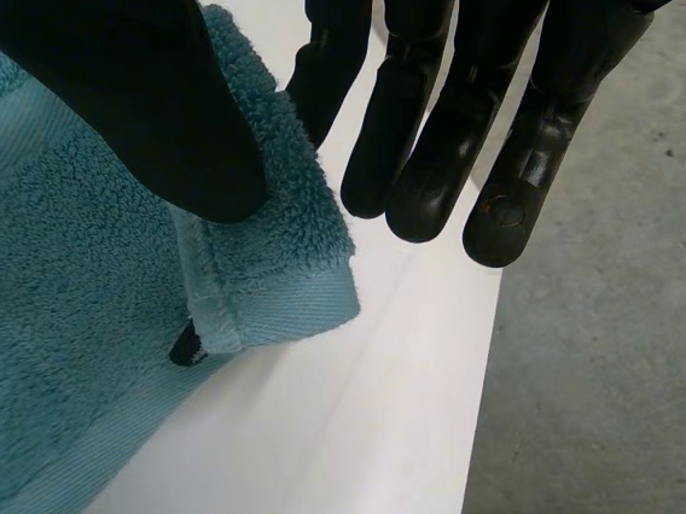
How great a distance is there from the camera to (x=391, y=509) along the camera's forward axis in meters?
0.30

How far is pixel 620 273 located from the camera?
0.64 m

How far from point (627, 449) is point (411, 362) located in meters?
0.65

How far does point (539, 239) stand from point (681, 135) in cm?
20.4

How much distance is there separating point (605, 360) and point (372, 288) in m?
0.54

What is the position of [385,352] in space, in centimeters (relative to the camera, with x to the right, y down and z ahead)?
(3.0, 6.7, 33.5)

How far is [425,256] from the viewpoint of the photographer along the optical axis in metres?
0.42

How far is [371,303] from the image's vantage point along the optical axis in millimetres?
340

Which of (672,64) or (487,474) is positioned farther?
(487,474)

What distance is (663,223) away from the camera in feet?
1.92

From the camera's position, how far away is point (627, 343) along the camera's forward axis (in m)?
0.69

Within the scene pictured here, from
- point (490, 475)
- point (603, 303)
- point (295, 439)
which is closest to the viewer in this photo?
point (295, 439)

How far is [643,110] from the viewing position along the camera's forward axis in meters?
0.53

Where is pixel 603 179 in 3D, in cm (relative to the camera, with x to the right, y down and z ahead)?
(32.4, -9.7, 58.5)

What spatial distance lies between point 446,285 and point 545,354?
1.336 feet

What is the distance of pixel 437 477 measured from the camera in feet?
1.11

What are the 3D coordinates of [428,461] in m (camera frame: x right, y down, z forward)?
(0.060, 0.145, 0.335)

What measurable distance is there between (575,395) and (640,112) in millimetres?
454

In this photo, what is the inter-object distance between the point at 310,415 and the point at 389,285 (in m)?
0.13

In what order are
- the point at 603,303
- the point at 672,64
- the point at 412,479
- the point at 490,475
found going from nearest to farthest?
the point at 412,479 → the point at 672,64 → the point at 603,303 → the point at 490,475

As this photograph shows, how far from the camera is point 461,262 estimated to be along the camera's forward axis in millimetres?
474

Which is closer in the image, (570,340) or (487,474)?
(570,340)

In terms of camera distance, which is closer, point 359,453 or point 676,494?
point 359,453
